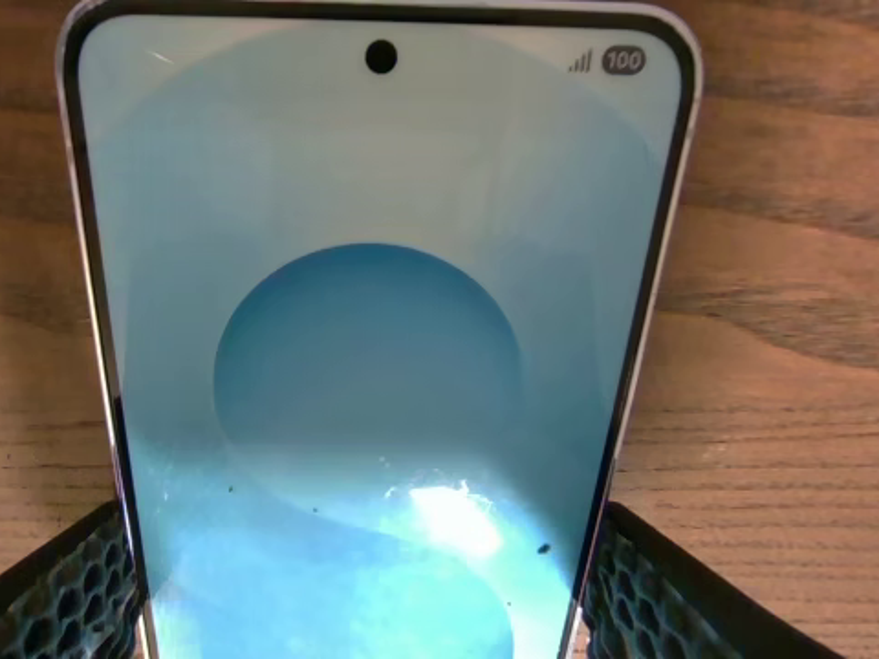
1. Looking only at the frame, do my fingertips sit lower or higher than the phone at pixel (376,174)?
lower
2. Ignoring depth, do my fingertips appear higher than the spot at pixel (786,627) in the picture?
yes
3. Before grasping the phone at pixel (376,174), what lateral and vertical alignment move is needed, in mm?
right 4 mm and up 58 mm
